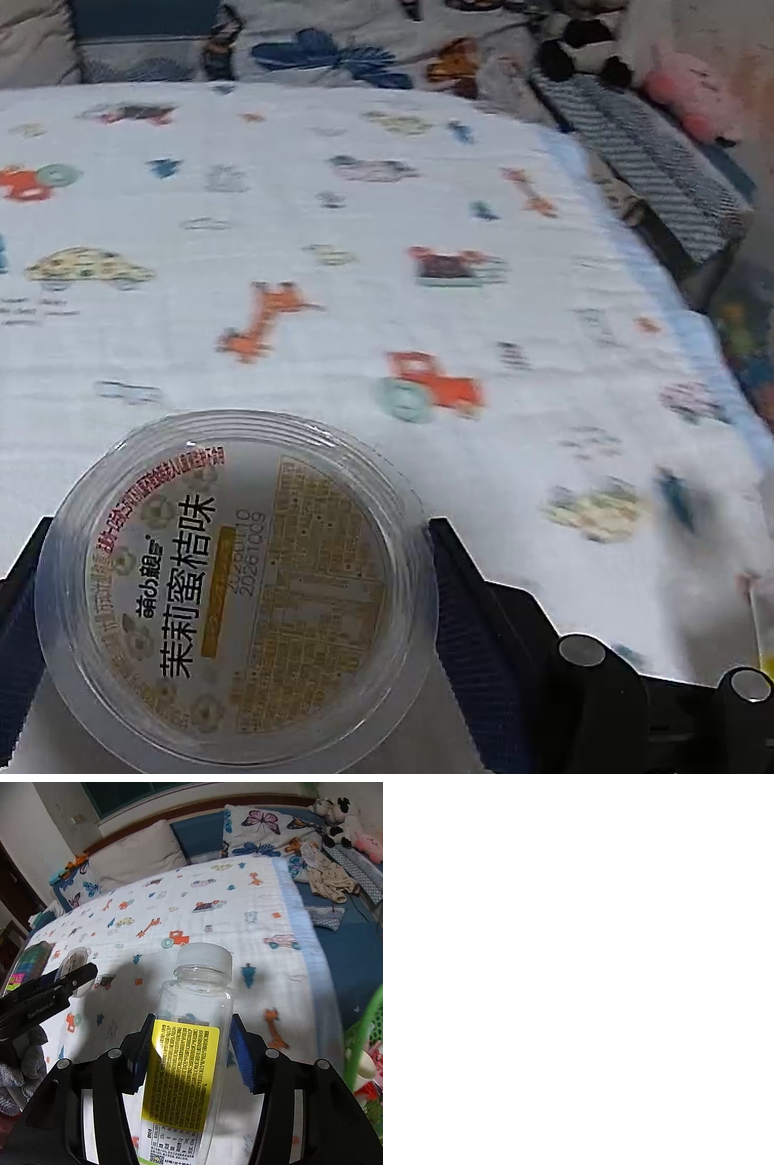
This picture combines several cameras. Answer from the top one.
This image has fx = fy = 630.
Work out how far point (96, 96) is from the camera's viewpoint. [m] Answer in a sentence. Looking through the camera, point (96, 96) is about 0.334 m away.
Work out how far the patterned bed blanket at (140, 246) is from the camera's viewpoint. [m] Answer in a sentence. Looking through the camera, the patterned bed blanket at (140, 246) is about 0.256 m away.
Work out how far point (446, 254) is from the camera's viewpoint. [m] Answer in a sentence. Looking through the camera, point (446, 254) is about 0.315 m away.
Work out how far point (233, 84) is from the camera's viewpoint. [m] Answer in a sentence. Looking through the camera, point (233, 84) is about 0.386 m away.
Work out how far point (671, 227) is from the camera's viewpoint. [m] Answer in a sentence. Looking through the camera, point (671, 227) is about 0.957 m away.
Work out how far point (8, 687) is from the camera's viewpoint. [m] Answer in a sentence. Looking through the camera, point (8, 687) is about 0.072 m away.
